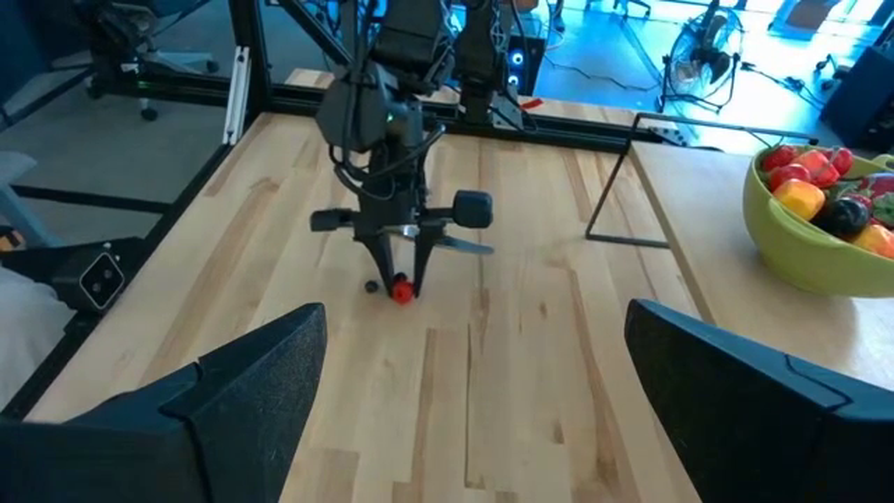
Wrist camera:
Question: Which border of the frame, left or right, lies furthest from the green handle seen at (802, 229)?
Answer: Left.

Question: If the gripper moved right, as seen from its wrist camera, would that carry it toward the green handle?
Answer: Yes.

Question: If I rotate the picture 90 degrees clockwise, is the gripper above or below the red berry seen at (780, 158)?
Answer: Above.

Question: After spinning the image half a turn, is the red berry on the left-hand side?
Answer: Yes.

